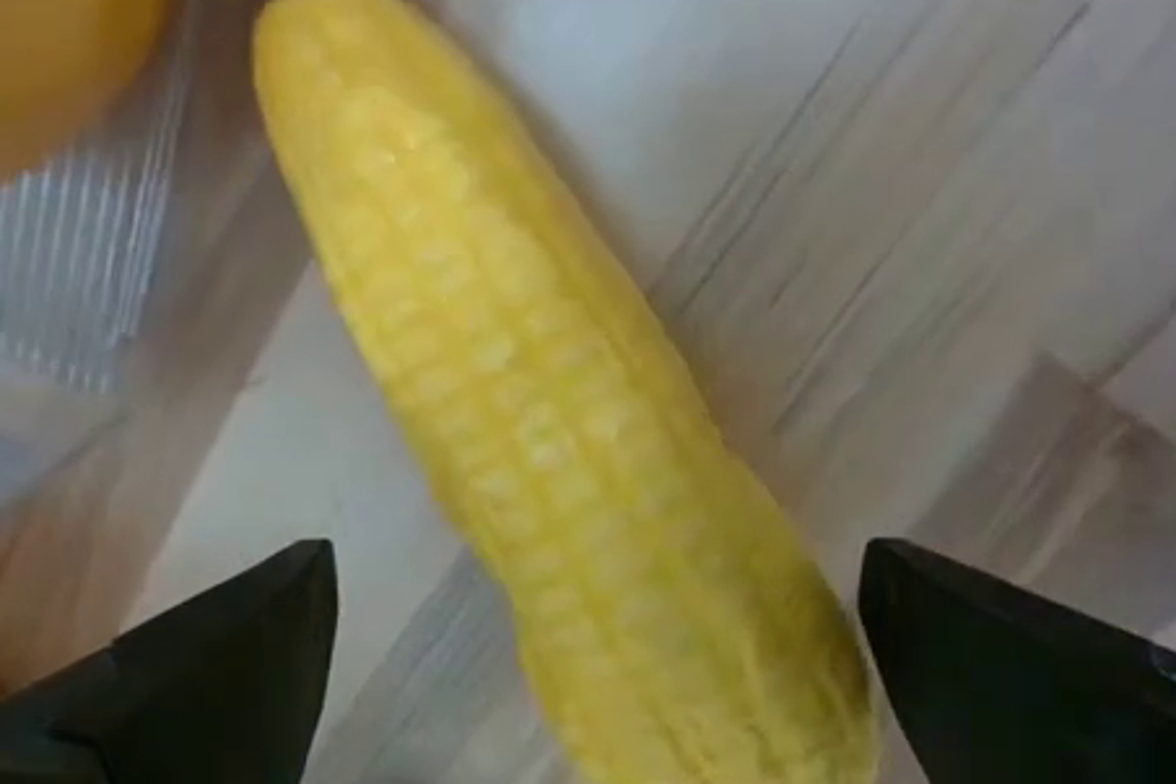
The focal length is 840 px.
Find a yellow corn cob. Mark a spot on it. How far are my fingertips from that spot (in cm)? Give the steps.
Where the fingertips would meet: at (600, 584), depth ≈ 11.0 cm
Yellow corn cob: at (567, 481), depth ≈ 9.6 cm
Ahead = object depth - fingertip depth = 9.6 - 11.0 = -1.4 cm
Right of the fingertips ≈ -0.5 cm
Down from the fingertips ≈ -1.4 cm
Distance = √(ahead² + right² + down²) = √((-1.4)² + (-0.5)² + (-1.4)²) = 2.0 cm
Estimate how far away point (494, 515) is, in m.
0.10
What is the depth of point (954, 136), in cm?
10.7
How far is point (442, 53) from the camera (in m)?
0.10
